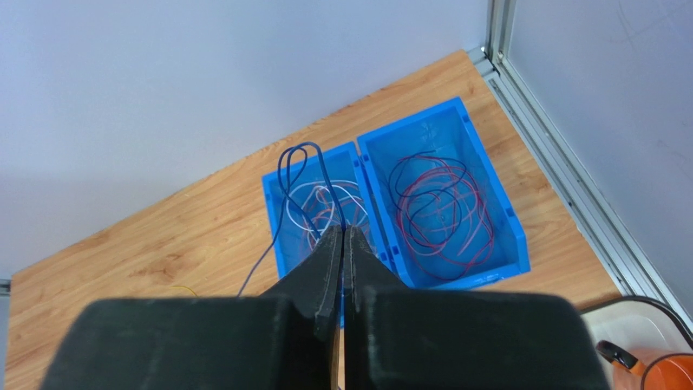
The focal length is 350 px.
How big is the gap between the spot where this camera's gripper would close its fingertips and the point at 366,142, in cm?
36.0

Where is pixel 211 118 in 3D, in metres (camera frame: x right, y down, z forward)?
(-0.214, -0.124, 0.572)

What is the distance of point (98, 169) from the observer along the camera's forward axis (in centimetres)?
59.0

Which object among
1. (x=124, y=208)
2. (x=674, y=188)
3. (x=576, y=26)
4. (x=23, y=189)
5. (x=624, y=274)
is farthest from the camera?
(x=124, y=208)

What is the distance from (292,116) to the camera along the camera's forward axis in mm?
632

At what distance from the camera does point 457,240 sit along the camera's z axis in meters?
0.519

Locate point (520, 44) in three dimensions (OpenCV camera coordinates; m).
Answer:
(0.287, -0.241, 0.558)

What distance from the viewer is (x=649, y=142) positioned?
37.8 cm

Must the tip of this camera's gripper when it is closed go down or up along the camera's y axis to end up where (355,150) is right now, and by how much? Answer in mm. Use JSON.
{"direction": "up", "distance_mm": 78}

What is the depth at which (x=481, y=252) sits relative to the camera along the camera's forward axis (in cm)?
50.3

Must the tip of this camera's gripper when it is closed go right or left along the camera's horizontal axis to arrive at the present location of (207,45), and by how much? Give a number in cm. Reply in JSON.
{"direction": "left", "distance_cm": 17.4}

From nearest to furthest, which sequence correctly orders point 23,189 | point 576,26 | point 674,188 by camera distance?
point 674,188
point 576,26
point 23,189

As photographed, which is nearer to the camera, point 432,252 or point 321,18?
point 321,18

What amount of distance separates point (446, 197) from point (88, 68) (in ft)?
1.691

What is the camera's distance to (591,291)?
451mm

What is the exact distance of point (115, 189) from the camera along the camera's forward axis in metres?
0.653

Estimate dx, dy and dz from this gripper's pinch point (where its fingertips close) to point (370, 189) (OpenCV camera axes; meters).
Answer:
(0.039, -0.022, 0.331)

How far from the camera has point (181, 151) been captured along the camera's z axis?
0.620m

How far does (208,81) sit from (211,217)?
0.281 m

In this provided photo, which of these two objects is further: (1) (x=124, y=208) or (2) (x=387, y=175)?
(1) (x=124, y=208)

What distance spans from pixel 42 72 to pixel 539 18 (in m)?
0.640

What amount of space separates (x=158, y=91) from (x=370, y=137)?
1.002 ft

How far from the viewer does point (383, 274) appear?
9.1cm

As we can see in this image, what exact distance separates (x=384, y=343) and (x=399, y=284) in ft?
0.182

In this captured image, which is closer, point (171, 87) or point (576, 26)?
point (576, 26)

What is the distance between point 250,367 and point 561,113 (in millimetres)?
622

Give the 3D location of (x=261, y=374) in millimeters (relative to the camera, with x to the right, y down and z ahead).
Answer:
(-7, 16, 31)
